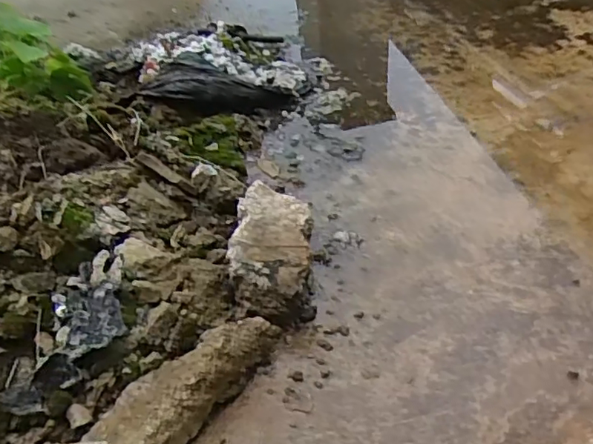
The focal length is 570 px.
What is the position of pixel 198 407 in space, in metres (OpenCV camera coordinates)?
(-0.136, 0.258, 0.789)

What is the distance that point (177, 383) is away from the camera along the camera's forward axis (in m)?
0.79

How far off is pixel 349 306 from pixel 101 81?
96.1 cm

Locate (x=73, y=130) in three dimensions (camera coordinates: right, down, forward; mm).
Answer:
(-433, -177, 1130)

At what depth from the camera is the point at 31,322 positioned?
2.852ft

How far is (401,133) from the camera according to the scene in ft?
4.61

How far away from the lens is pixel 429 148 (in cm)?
136.1

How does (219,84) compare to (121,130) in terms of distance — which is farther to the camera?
(219,84)

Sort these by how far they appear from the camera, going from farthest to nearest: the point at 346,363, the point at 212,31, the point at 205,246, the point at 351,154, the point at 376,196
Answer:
the point at 212,31, the point at 351,154, the point at 376,196, the point at 205,246, the point at 346,363

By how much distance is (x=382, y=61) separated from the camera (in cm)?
174.3

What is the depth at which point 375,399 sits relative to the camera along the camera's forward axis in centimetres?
84.4

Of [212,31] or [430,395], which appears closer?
[430,395]

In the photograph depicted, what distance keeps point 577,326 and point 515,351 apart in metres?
0.12

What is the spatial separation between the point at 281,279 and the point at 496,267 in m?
0.41

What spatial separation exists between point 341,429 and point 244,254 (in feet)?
1.04

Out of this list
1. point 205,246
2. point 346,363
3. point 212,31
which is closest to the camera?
point 346,363

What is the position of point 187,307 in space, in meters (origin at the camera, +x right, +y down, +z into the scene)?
(-0.176, 0.140, 0.925)

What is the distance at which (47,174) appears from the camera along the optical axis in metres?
1.06

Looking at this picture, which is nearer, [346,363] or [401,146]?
[346,363]

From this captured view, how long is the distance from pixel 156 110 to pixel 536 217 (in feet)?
2.89

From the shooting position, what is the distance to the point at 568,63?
5.511 feet

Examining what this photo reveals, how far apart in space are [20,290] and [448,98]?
1.17 metres

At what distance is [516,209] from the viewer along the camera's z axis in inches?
46.14
